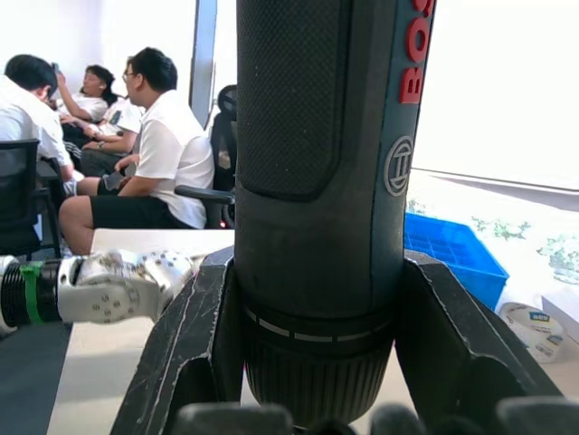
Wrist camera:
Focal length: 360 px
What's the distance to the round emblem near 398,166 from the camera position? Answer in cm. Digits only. 6.4
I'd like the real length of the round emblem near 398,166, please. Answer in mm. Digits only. 11
